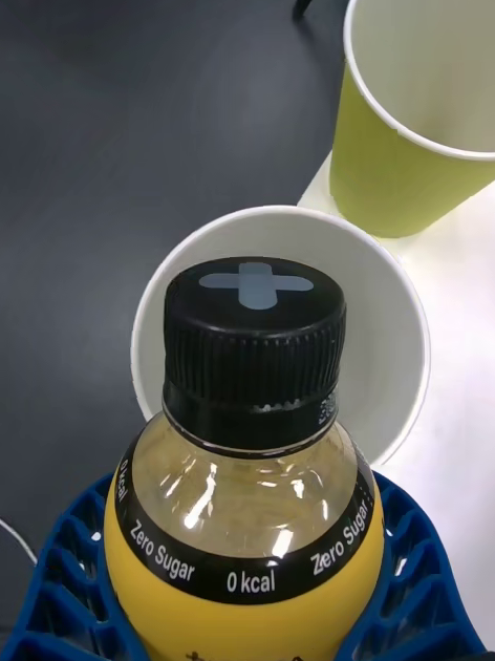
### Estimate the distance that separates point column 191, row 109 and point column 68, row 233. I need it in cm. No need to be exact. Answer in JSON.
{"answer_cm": 59}

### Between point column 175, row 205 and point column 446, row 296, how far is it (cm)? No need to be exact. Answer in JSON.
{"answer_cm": 102}

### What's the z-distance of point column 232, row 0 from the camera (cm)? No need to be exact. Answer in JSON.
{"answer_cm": 145}

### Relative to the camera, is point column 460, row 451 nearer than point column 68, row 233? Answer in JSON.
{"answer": true}

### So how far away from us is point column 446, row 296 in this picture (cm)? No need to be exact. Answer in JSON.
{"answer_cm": 52}

